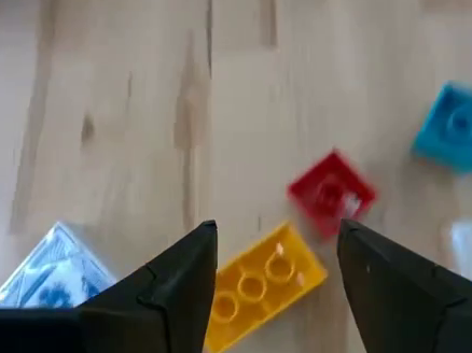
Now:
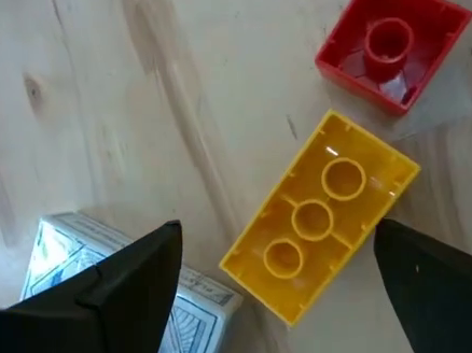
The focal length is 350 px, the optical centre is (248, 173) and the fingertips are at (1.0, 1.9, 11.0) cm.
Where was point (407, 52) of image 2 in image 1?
[341, 204]
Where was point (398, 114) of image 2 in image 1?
[327, 239]
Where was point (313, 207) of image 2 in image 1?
[254, 280]
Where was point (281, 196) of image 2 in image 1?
[238, 266]
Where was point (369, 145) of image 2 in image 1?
[303, 252]
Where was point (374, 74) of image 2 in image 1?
[319, 209]
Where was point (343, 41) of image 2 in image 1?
[307, 183]
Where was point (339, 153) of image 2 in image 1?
[283, 251]
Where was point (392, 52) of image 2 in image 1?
[334, 200]
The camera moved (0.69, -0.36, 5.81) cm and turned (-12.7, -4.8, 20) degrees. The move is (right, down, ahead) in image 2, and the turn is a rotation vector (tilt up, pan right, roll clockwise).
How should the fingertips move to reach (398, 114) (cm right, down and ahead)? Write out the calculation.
Same point in image 1: (327, 239)
Lens distortion: small
Corrected for the turn = (327, 239) rotated by (12.7, 4.8, -20) degrees = (362, 126)
Shift in x = 362 - 398 = -36 px
Pixels from centre = 362 - 248 = 114 px
Depth = (focal length * move right - pixels from centre * move ahead) / shift = (350 * 0.69 - 114 * 5.81) / (-36) = (241.5 - 662.34) / (-36) = -420.84 / (-36) = 11.7 cm
Right of the camera = (x - centre x) * depth / focal length = (398 - 248) * 11.7 / 350 = 5.0 cm
Down from the camera = (y - centre y) * depth / focal length = (114 - 173) * 11.7 / 350 = -2.0 cm
From the fingertips = (right, down, depth) - fingertips = (5.0, -2.0, 11.7) - (1.0, 1.9, 11.0) = (4.0, -3.9, 0.7) cm
Between the fingers? no
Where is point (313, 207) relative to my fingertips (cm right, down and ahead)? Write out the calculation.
Same point in image 1: (254, 280)
Lens distortion: small
Corrected for the turn = (254, 280) rotated by (12.7, 4.8, -20) degrees = (304, 188)
Shift in y = 188 - 207 = -19 px
Pixels from centre = 188 - 173 = 15 px
Depth = (focal length * move down - pixels from centre * move ahead) / shift = (350 * (-0.36) - 15 * 5.81) / (-19) = (-126 - 87.15) / (-19) = -213.15 / (-19) = 11.2 cm
Right of the camera = (x - centre x) * depth / focal length = (313 - 248) * 11.2 / 350 = 2.1 cm
Down from the camera = (y - centre y) * depth / focal length = (207 - 173) * 11.2 / 350 = 1.1 cm
From the fingertips = (right, down, depth) - fingertips = (2.1, 1.1, 11.2) - (1.0, 1.9, 11.0) = (1.1, -0.8, 0.2) cm
Between the fingers? maybe
